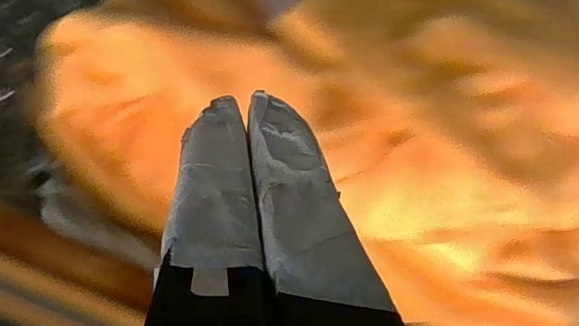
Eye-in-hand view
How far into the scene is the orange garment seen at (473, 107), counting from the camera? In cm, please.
approx. 20.0 centimetres

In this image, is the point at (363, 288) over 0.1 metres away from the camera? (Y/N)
N

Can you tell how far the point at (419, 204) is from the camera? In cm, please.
approx. 19.7 centimetres

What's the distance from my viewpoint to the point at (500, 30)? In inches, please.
approx. 8.2 inches

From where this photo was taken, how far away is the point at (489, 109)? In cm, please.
approx. 20.1 centimetres

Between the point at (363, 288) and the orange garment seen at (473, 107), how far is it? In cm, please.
approx. 13.0 centimetres

